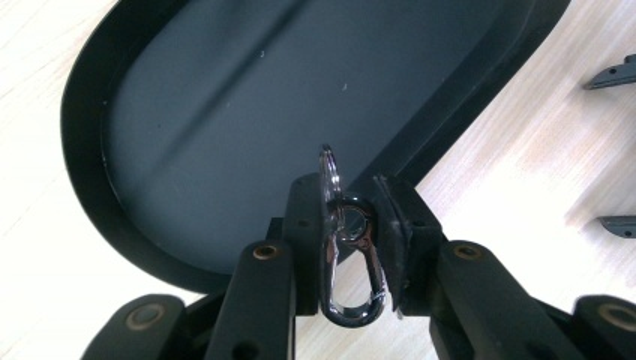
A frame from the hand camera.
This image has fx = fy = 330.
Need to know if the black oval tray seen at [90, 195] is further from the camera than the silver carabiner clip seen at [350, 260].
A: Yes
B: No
B: No
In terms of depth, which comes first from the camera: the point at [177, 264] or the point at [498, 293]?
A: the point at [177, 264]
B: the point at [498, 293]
B: the point at [498, 293]
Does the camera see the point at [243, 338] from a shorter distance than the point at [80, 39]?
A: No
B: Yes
B: Yes
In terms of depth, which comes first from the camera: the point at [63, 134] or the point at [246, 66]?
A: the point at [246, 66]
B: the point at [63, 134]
B: the point at [63, 134]
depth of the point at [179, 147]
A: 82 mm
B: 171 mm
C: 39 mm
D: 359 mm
B: 171 mm
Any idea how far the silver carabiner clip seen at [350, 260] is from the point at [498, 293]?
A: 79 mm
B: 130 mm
B: 130 mm
